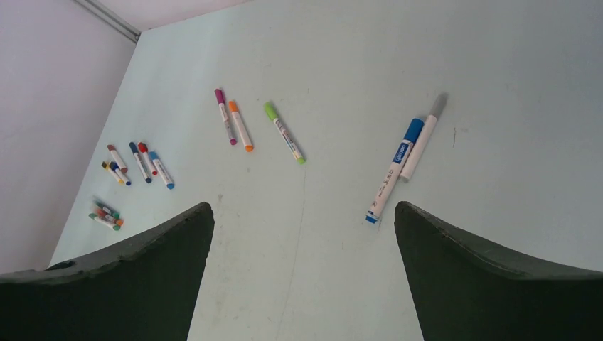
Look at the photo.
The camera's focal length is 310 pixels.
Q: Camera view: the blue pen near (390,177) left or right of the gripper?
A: Right.
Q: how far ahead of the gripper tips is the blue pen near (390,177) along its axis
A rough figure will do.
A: About 6 inches.
